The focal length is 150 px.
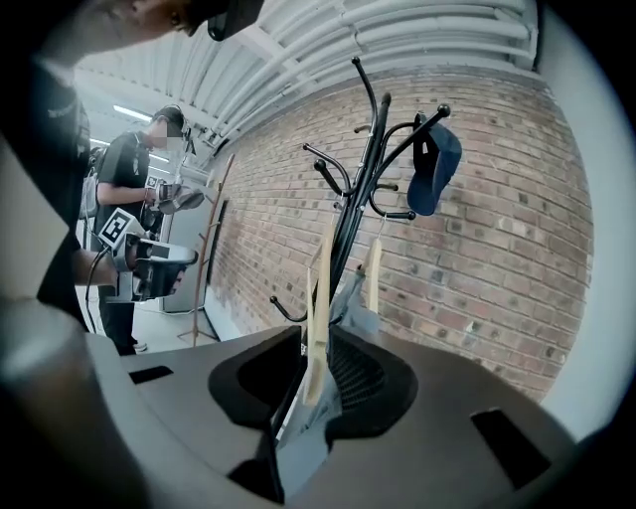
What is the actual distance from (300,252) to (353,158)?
21.93 inches

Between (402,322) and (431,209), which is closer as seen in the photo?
(431,209)

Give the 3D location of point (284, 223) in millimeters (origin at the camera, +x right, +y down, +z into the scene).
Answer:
(-200, -181, 908)

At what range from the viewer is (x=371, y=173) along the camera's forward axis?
1.016 ft

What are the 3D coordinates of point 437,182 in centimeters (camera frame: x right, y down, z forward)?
(27.2, -15.8, 26.6)

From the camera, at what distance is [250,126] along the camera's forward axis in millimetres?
1734

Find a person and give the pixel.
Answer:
(130, 198)

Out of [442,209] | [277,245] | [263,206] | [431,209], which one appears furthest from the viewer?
[263,206]

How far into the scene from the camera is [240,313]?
111.2 centimetres

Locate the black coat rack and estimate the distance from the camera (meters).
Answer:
[359, 189], 0.311 meters

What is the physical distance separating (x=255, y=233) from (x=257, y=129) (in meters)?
1.496

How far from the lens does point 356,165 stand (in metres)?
0.660

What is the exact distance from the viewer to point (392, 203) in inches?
21.53

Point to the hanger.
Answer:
(321, 289)

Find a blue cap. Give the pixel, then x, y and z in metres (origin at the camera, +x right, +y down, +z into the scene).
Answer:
(437, 164), at (0.270, -0.197, 0.254)

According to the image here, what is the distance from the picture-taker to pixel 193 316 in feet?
4.687

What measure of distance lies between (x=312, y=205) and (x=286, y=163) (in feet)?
1.595

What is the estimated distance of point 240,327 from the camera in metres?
1.096

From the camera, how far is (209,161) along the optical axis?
3.138 metres

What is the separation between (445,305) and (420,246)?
223mm

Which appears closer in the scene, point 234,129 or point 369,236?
point 369,236
